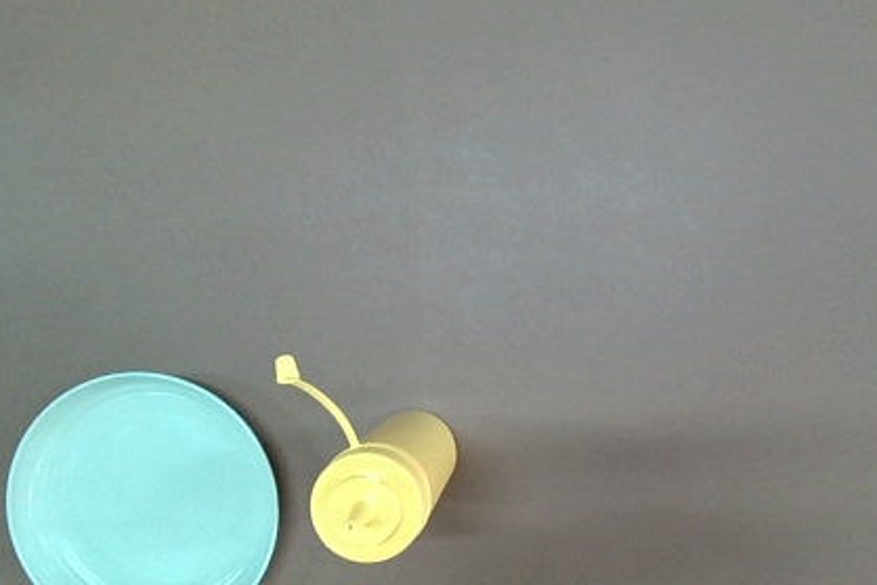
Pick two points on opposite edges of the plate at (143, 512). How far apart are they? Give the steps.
Actual size: about 19.7 cm
Opposite edges: (7, 507), (277, 507)
Apparent size = 277 - 7 = 270 px
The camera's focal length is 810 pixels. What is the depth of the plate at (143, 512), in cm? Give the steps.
Depth = focal length * actual size / apparent size = 810 * 19.7 / 270 = 59.1 cm
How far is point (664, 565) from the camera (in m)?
0.601
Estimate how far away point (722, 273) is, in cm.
58.7
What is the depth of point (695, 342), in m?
0.590
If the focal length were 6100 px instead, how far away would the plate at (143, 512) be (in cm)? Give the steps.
Depth = focal length * actual size / apparent size = 6100 * 19.7 / 270 = 445.1 cm
